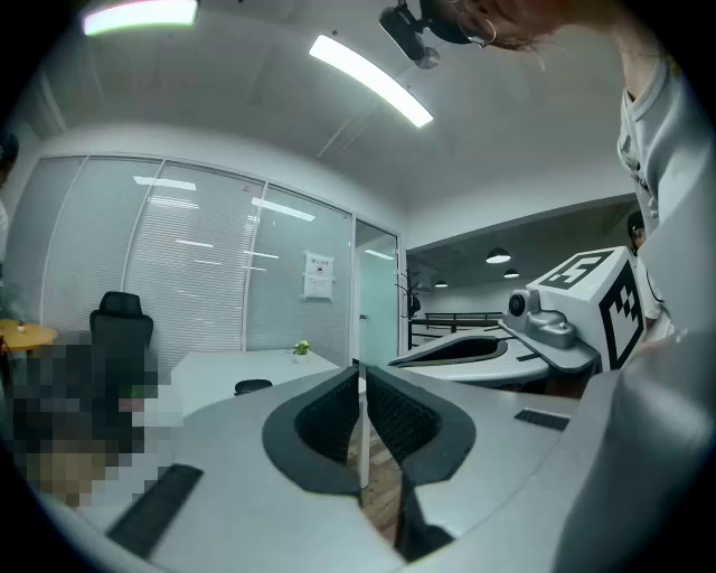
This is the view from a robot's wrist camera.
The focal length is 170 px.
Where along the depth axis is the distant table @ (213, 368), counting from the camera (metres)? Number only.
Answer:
0.75
